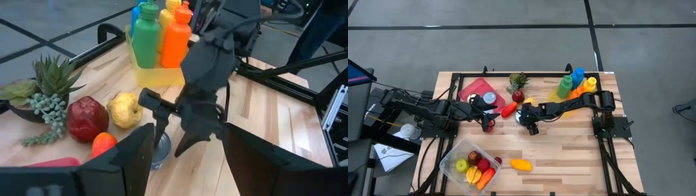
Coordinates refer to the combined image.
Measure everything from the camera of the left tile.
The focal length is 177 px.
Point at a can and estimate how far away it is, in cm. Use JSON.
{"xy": [158, 151], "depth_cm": 35.1}
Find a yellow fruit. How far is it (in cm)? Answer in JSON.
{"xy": [124, 109], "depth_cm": 35.4}
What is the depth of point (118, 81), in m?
0.49
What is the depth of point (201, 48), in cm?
22.4
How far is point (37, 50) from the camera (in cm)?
180.4
